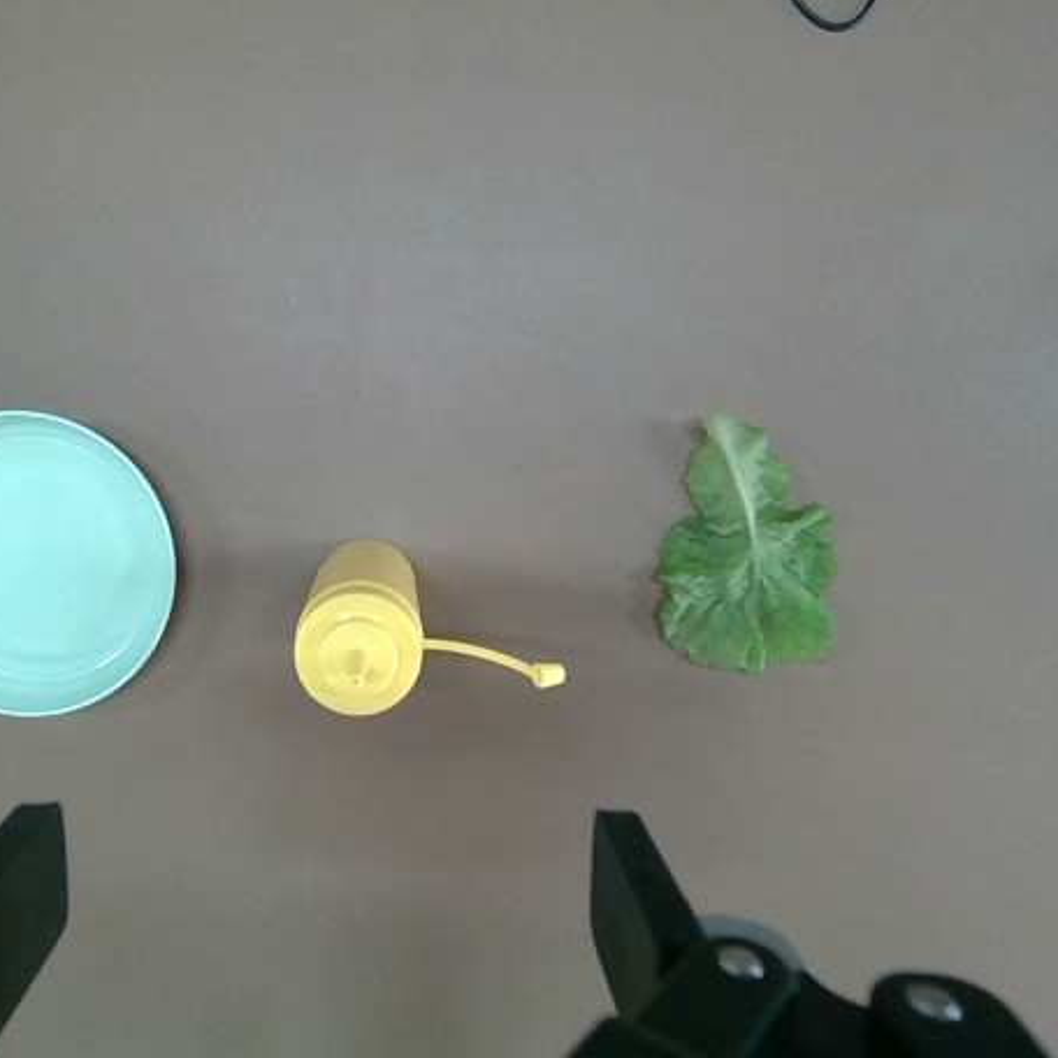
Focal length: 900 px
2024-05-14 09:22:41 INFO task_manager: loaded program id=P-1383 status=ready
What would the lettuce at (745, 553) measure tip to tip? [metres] about 0.159 m
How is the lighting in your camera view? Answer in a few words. Soft and even, slightly dim
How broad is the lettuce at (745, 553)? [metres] about 0.110 m
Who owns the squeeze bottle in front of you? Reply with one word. Unknown
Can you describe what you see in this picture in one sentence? A light turquoise plate, a yellow squeeze bottle with a cap on a strap, and a green lettuce leaf sit on a plain grey-brown surface, with black gripper fingers at the bottom of the view.
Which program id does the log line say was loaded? The loaded program id is P-1383.
